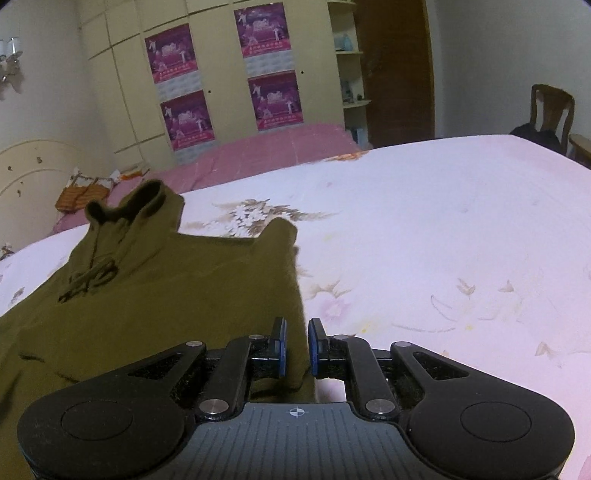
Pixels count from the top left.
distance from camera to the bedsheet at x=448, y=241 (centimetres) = 26.7
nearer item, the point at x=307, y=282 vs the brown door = point at x=307, y=282
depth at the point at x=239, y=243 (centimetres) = 32.2
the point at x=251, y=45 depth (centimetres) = 171.4
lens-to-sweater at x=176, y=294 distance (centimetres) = 21.7
